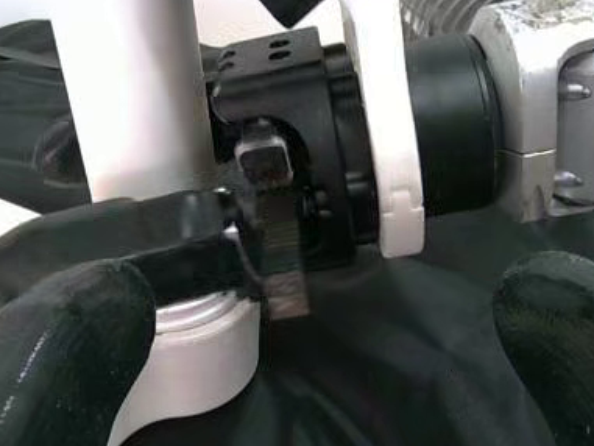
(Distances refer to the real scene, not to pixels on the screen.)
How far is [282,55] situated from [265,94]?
1.5cm

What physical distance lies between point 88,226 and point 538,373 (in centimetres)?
10.4

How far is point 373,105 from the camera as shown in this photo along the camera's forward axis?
0.138 meters

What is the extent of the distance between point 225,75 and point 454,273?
135 millimetres

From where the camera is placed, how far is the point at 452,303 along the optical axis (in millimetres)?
236

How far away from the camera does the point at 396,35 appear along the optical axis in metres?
0.136

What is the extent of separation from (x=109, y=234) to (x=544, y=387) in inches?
3.89

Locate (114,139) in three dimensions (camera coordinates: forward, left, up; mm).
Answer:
(165, 48, 22)

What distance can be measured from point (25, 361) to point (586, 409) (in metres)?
0.064

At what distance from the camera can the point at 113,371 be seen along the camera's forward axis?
0.270 feet

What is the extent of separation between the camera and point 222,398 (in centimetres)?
19.9

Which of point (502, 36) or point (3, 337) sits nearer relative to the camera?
point (3, 337)

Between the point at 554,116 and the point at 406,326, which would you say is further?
the point at 406,326

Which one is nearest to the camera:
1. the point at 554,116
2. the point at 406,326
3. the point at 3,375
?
the point at 3,375

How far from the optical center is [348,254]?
6.45 inches

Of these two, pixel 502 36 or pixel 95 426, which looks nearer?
pixel 95 426

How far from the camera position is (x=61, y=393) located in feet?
0.219

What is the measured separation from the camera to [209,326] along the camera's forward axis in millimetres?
181

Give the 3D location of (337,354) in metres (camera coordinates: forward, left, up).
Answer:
(0.217, -0.014, -0.045)

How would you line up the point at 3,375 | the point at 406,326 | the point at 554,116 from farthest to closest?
1. the point at 406,326
2. the point at 554,116
3. the point at 3,375

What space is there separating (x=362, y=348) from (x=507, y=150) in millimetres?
95

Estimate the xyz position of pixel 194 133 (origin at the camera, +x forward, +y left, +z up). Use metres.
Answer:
(0.171, 0.028, 0.024)

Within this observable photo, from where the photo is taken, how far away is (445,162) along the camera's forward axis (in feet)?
0.493
